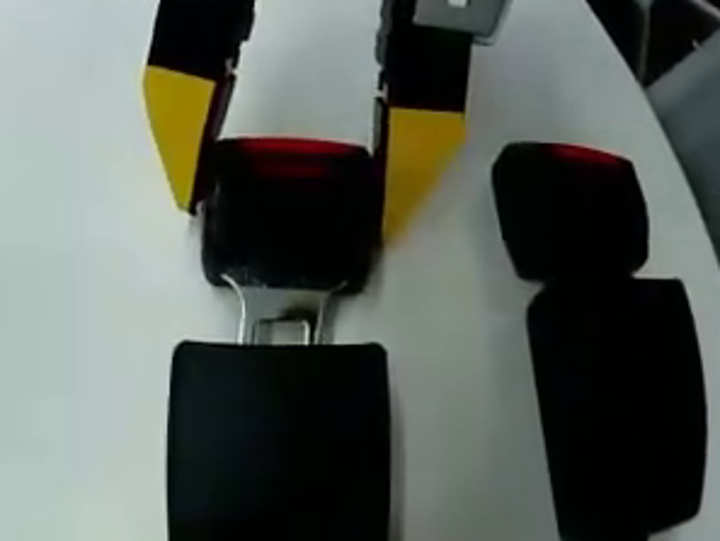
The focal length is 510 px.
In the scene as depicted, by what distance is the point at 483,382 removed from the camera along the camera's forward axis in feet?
0.487

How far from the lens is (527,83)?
0.222 m

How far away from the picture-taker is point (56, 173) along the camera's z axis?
0.534ft

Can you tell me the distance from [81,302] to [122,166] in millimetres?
55

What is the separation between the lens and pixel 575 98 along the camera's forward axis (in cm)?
22.4

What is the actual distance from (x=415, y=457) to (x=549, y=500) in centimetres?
4.4

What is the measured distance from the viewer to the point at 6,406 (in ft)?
0.397

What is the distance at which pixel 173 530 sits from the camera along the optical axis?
0.299ft

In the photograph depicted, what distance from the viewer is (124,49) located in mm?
200

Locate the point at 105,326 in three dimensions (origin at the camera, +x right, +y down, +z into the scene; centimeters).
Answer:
(-7.5, 1.6, 13.8)

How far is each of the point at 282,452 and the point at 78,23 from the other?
0.760 ft

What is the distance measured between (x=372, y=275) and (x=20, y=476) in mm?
122

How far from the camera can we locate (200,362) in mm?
106

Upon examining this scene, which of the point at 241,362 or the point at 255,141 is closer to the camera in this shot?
the point at 241,362

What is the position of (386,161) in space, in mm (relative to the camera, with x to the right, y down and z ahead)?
(8, -31, 143)

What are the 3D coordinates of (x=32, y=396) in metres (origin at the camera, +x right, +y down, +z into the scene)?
(-0.094, 0.036, 0.124)

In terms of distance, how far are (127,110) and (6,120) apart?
57 millimetres

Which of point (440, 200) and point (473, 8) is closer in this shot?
point (473, 8)

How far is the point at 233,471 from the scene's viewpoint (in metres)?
0.098

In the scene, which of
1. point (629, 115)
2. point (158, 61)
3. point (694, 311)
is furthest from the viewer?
point (629, 115)

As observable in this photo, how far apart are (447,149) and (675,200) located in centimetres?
13.6

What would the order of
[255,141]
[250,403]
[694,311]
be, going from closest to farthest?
[250,403] → [255,141] → [694,311]

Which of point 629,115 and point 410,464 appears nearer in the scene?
point 410,464
